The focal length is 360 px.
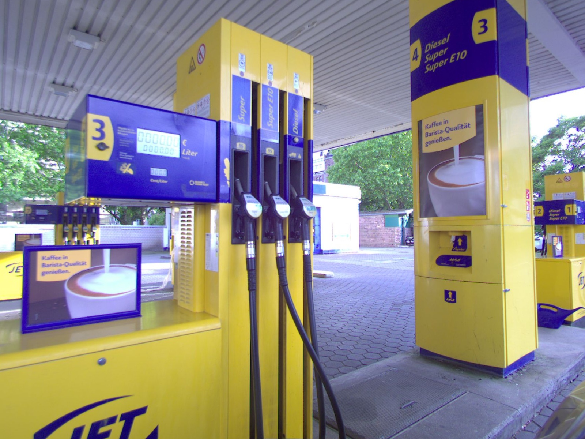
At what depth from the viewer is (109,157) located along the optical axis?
4.47 feet

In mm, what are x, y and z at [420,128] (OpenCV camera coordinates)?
(1335, -911, 3786)

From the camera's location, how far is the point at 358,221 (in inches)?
1014

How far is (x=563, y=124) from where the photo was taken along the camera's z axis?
22.7 meters

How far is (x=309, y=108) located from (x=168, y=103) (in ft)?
2.26

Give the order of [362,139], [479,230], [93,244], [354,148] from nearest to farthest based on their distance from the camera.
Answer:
[479,230] < [93,244] < [362,139] < [354,148]

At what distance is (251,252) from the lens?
19.9 meters

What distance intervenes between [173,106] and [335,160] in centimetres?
4425

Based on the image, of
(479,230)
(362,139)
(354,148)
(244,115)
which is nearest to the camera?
(244,115)

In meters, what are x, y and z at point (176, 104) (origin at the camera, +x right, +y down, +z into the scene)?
(-0.42, -0.41, 1.32)

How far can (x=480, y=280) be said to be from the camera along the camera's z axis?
11388 mm

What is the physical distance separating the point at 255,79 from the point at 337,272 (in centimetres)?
1160

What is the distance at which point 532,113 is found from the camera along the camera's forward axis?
3.76 metres

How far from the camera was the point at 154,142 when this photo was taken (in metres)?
1.24

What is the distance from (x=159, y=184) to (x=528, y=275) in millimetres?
5875

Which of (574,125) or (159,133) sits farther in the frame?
(574,125)

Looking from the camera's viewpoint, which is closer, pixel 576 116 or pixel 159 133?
pixel 159 133

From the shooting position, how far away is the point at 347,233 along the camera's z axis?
81.9ft

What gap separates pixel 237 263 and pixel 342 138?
22.9ft

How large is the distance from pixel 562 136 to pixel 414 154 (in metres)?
26.0

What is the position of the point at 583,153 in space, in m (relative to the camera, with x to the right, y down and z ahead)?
(19.17, -4.18, 24.11)

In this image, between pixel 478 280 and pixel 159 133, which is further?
pixel 478 280

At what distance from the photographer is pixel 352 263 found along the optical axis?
16983 mm
